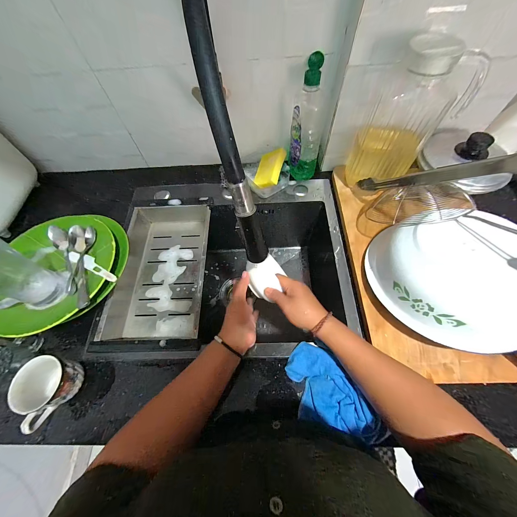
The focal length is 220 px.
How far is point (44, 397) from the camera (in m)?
0.327
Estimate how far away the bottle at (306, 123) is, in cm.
49.6
